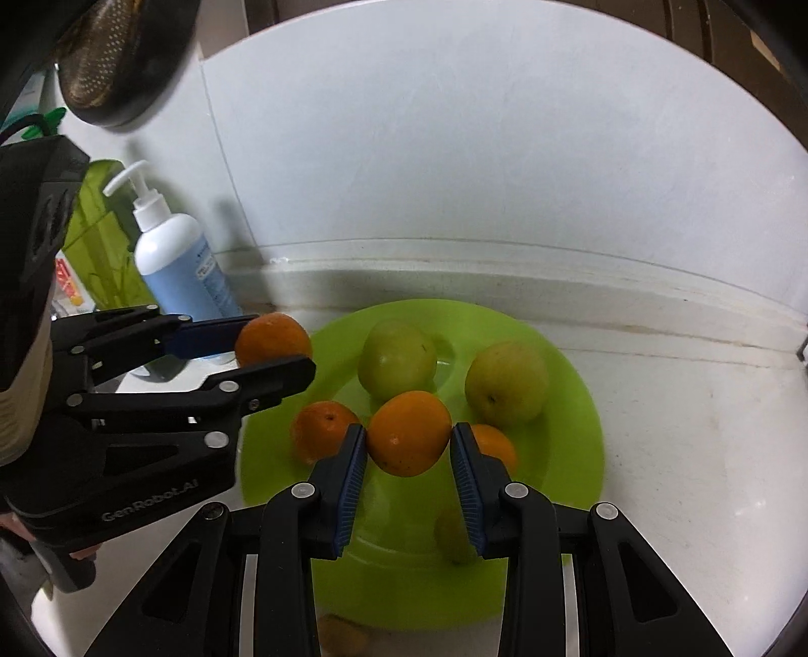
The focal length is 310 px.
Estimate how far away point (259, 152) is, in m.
0.182
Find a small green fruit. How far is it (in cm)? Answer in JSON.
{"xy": [451, 530], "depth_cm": 12.6}
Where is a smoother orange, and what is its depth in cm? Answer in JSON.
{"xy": [408, 445], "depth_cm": 10.9}
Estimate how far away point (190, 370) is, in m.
0.245
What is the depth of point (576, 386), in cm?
17.7
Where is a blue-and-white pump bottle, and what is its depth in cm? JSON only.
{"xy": [177, 263], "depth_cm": 16.7}
